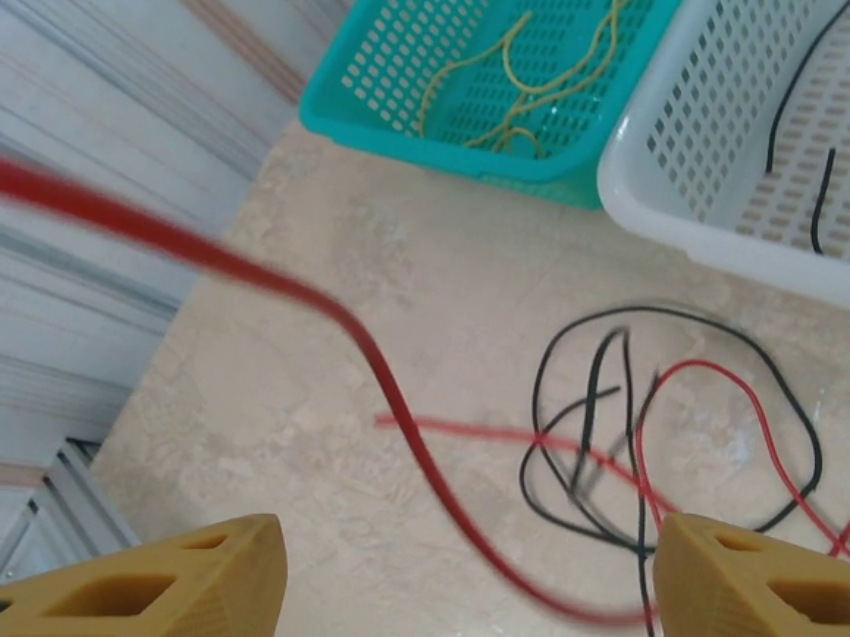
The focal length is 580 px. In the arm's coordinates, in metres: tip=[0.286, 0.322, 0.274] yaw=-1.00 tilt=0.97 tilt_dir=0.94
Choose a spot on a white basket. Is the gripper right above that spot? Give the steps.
White basket: pixel (683, 181)
Going straight down, the gripper lands at: (699, 571)
Error right in the image ≈ 0.029 m, after correcting for the viewing angle (in raw pixels, the point is left of the landing spot)
Error up in the image ≈ 0.200 m
Image right, in the arm's axes = (cos(yaw), sin(yaw)) = (cos(-1.00), sin(-1.00)) = (0.540, -0.841)
Image up, in the arm's axes = (-sin(yaw), cos(yaw)) = (0.841, 0.540)
Move = error right * image right + error up * image up = 0.029 * (0.540, -0.841) + 0.200 * (0.841, 0.540) = (0.184, 0.084) m
Goal = tip + move = (0.286, 0.322) + (0.184, 0.084) = (0.470, 0.406) m
Length of the move = sqrt(0.184^2 + 0.084^2) = 0.202 m
Lined up (within 0.02 m)? 0.202 >= 0.02, so no
